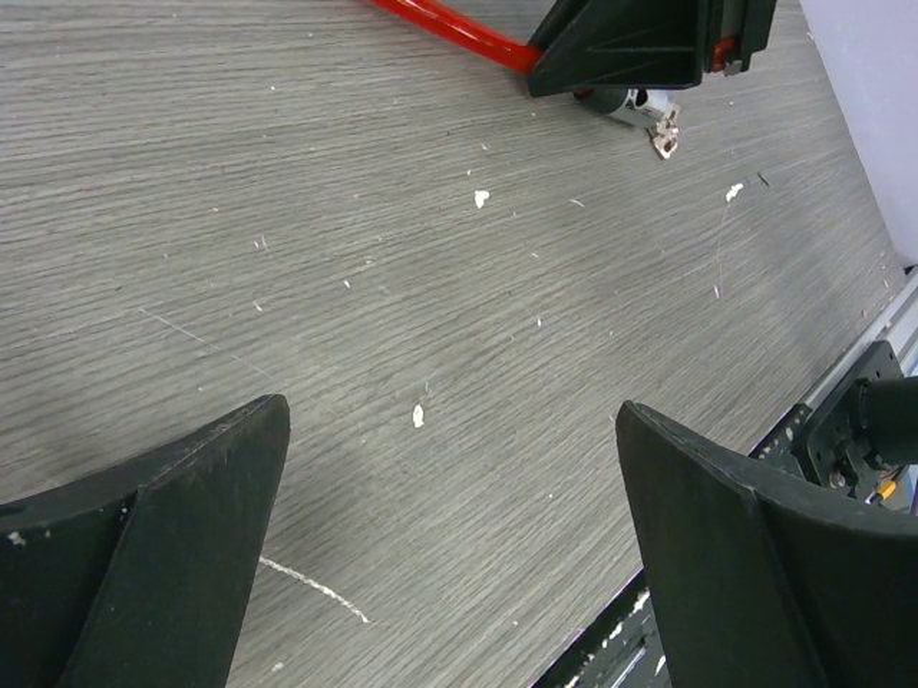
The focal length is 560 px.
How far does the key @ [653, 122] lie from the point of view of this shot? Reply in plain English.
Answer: Around 33.8 cm.
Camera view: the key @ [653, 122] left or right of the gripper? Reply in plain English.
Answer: Right!
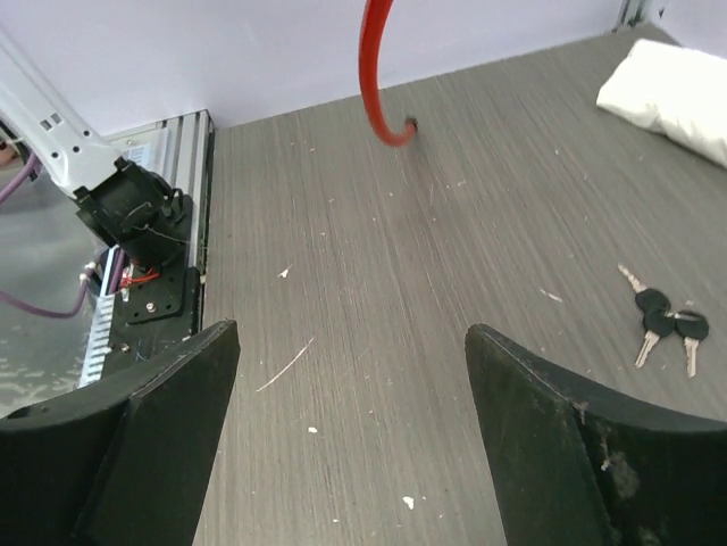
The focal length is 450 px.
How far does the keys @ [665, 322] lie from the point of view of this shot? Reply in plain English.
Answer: Around 40.8 cm.
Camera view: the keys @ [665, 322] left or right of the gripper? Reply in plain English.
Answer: Right!
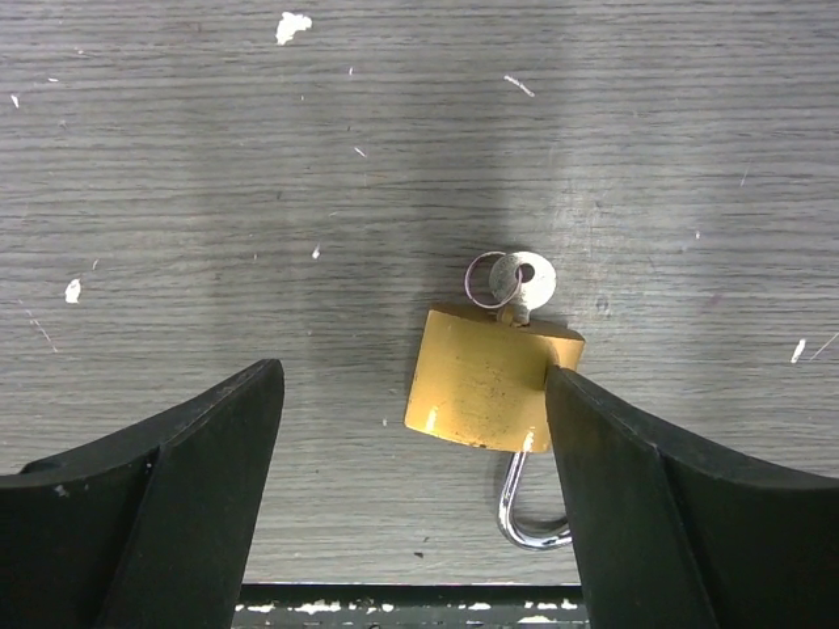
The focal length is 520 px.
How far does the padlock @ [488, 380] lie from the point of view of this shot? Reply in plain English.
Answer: Around 14.9 cm.
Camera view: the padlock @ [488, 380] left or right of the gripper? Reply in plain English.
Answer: Right!
